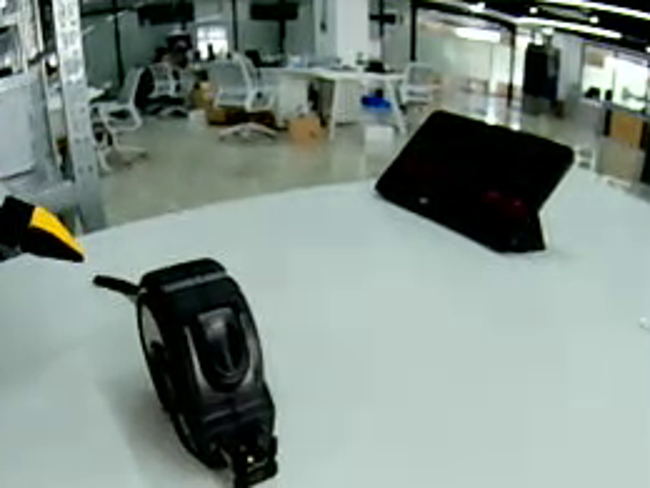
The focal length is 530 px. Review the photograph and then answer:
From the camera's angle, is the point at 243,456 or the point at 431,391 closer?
the point at 243,456

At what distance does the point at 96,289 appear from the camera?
1.413ft

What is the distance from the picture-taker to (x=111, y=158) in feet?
12.394

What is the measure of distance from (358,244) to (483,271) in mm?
126

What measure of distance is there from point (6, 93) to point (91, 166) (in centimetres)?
34.1

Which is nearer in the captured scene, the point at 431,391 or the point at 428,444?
the point at 428,444

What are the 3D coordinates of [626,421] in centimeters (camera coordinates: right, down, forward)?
(18.7, 9.2, 27.3)

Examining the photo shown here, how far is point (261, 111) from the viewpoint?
4764 mm

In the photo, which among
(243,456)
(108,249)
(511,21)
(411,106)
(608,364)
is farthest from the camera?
(511,21)

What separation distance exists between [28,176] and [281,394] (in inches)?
44.03

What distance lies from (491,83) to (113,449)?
6.126 metres

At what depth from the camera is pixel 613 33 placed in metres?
5.253

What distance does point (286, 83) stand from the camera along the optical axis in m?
4.547

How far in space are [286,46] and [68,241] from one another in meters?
6.191

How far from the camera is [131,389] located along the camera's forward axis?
295 mm

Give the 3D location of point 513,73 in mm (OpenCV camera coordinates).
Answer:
(2163, -2075, 5669)

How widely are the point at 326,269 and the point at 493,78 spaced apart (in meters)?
5.984

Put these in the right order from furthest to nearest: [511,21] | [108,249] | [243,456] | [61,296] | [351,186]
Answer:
1. [511,21]
2. [351,186]
3. [108,249]
4. [61,296]
5. [243,456]

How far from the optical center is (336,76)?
4.355 meters

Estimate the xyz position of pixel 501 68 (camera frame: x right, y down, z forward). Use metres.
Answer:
(2.050, -2.152, 5.768)

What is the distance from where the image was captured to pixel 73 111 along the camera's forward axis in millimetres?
947

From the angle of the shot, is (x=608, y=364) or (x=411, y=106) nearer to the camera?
(x=608, y=364)

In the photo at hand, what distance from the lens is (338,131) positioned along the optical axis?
4.510m
